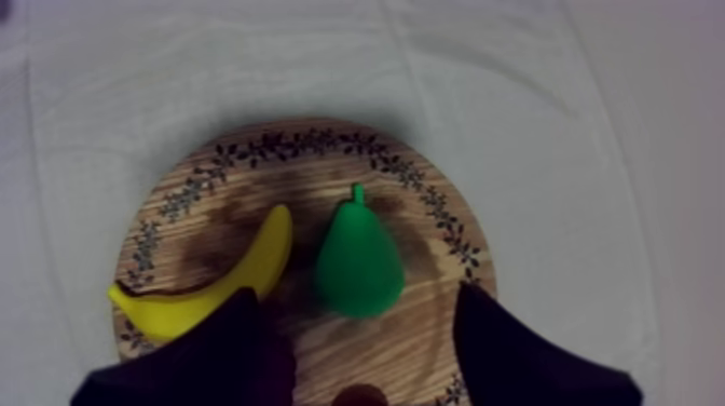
<question>In the image, to move the round wooden board at (290, 162) to the pear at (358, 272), is the direction down or up?
1) up
2) down</question>
<answer>2) down</answer>
<question>To reach the banana, does the pear need to go left or right, judging by the image?
1) right
2) left</question>
<answer>2) left</answer>
<question>Quick check: is the pear more than 3 centimetres wide?
1) No
2) Yes</question>
<answer>2) Yes</answer>
<question>The banana doesn't move. Which direction in the frame, up or down, does the round wooden board at (290, 162) have to travel to reach it?
1) down
2) up</question>
<answer>1) down</answer>
<question>Compared with the round wooden board at (290, 162), which side is the banana on in the image, left or right?
1) left
2) right</question>
<answer>1) left</answer>
